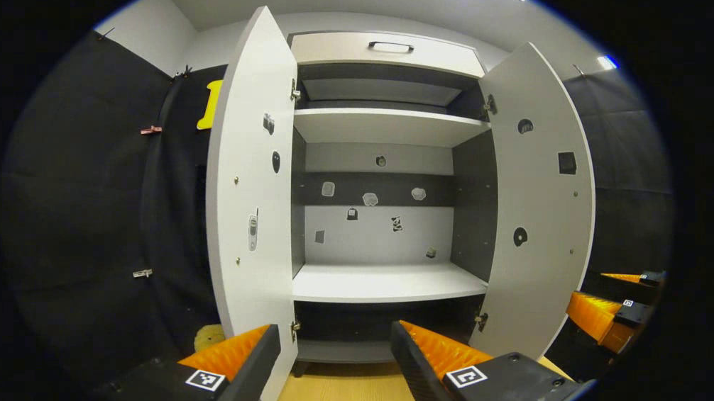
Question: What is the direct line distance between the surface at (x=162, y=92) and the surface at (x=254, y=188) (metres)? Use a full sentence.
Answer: A straight line from the surface at (x=162, y=92) to the surface at (x=254, y=188) would be 1.168 metres long.

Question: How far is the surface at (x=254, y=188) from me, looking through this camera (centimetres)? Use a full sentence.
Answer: Along the camera's viewing axis, the surface at (x=254, y=188) is 26.4 centimetres out.

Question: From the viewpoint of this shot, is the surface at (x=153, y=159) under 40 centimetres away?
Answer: No.

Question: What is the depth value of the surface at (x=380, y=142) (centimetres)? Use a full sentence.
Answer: The camera is separated from the surface at (x=380, y=142) by 70.4 centimetres.

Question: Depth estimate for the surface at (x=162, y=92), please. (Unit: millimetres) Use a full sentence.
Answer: Along the camera's viewing axis, the surface at (x=162, y=92) is 716 millimetres out.

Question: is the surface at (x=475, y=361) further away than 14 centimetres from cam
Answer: No.

